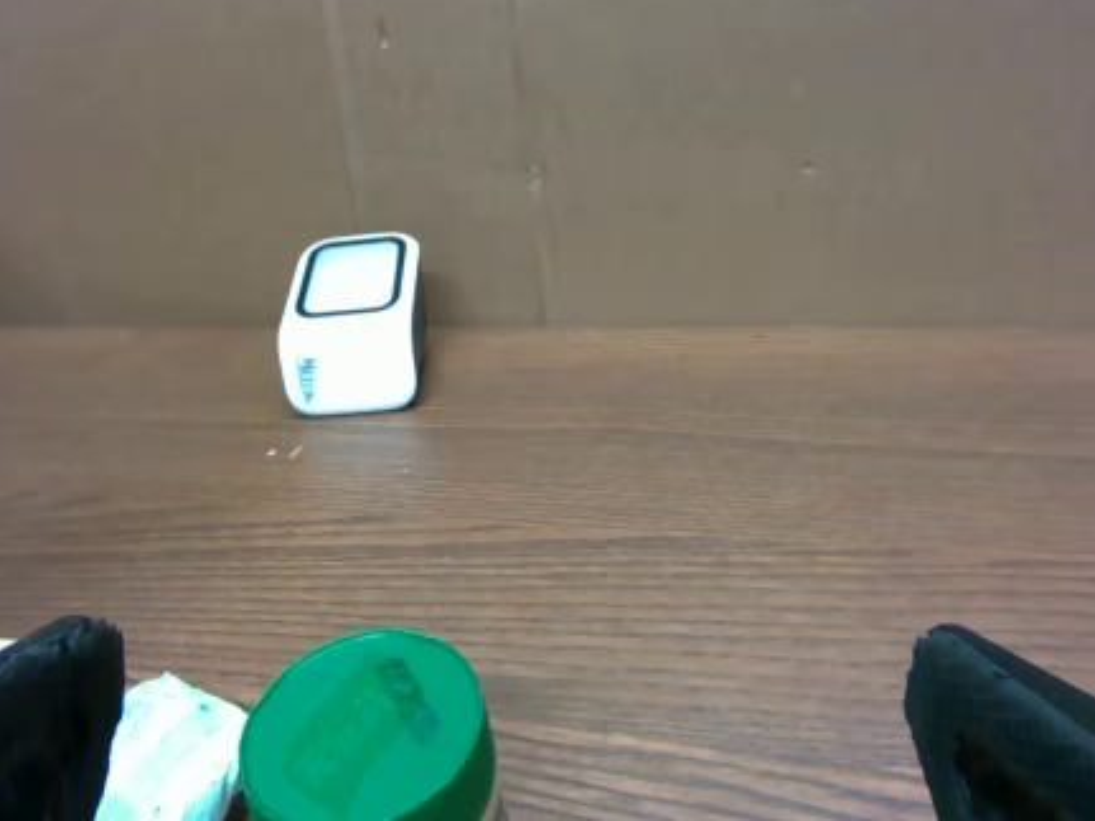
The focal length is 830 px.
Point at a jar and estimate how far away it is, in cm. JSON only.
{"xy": [364, 746], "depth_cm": 21.2}
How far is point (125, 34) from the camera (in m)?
0.651
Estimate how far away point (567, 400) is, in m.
0.540
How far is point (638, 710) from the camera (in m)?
0.312
